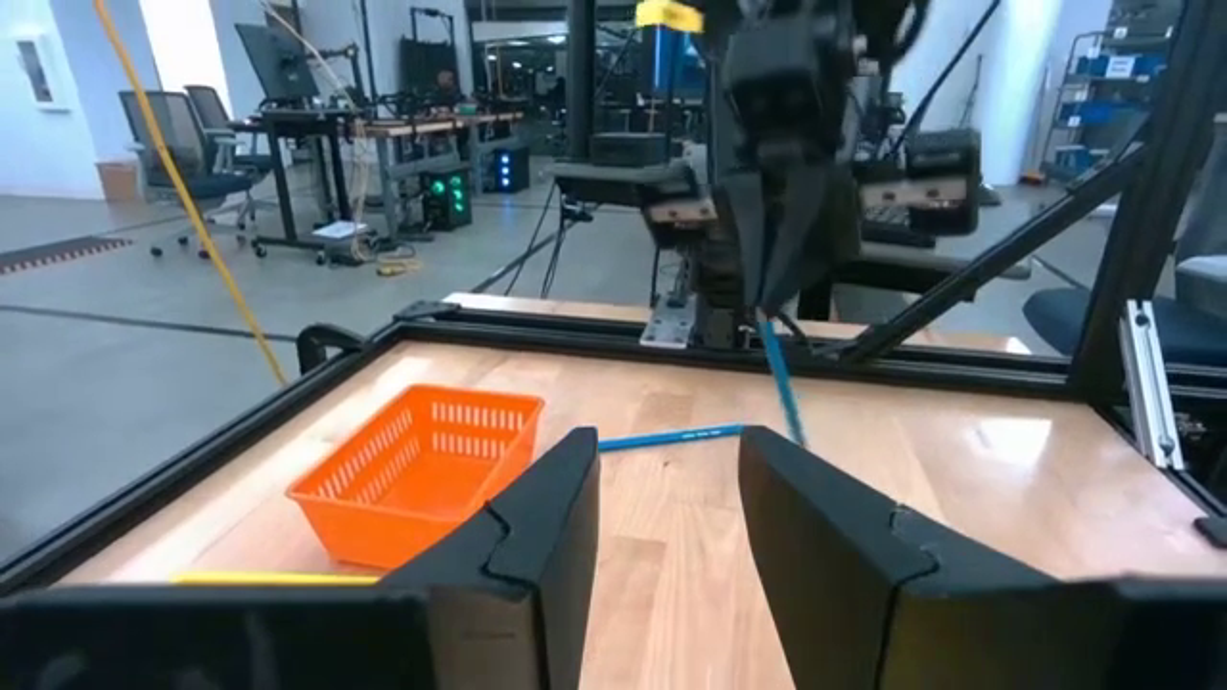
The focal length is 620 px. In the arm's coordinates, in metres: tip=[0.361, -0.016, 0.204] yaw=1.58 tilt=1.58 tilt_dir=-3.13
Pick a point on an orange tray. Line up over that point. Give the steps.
Orange tray: at (413, 462)
Going straight down, the gripper lands: below the image
Gap right in the image ≈ -0.163 m
Gap up in the image ≈ 0.322 m
Image right, in the arm's axes = (cos(yaw), sin(yaw)) = (cos(1.58), sin(1.58)) = (-0.009, 1.000)
Image up, in the arm's axes = (-sin(yaw), cos(yaw)) = (-1.000, -0.009)
Move = gap right × image right + gap up × image up = -0.163 × (-0.009, 1.000) + 0.322 × (-1.000, -0.009) = (-0.321, -0.166) m
Goal = tip + move = (0.361, -0.016) + (-0.321, -0.166) = (0.040, -0.182) m
Length of the move = √((-0.321)² + (-0.166)²) = 0.361 m
Lined up before moving (within 0.02 m)? 0.361 ≥ 0.02, so no
